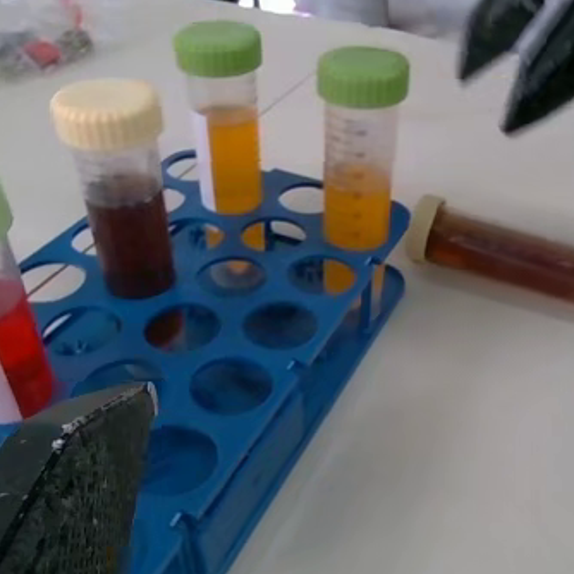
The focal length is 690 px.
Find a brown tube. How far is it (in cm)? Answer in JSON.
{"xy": [447, 238], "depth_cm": 34.0}
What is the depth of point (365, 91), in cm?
24.7
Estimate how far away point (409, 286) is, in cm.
34.5
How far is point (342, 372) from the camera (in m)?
0.291
